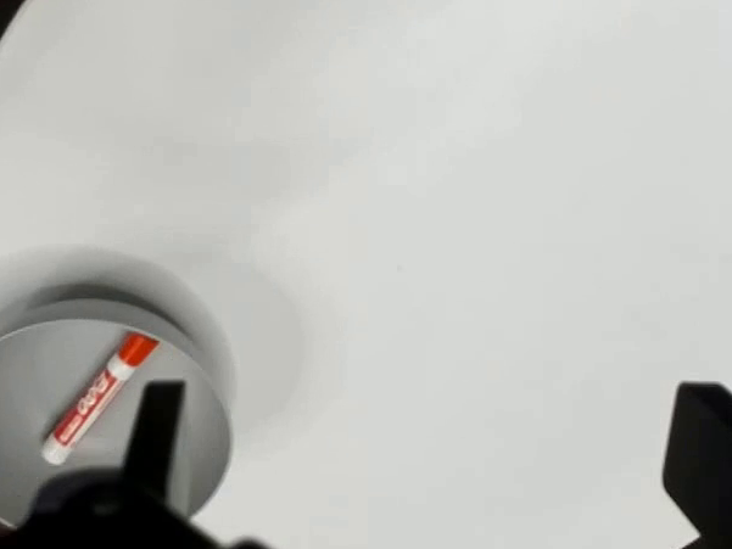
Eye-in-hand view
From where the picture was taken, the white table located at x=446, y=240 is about 0.57 metres away.
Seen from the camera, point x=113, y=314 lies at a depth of 0.50 metres.
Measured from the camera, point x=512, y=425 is 0.65 metres away.
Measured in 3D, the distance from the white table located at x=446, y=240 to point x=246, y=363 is 0.15 metres.
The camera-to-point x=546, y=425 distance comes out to 0.65 metres.
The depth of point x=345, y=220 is 0.55 metres.
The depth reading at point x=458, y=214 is 0.57 metres.
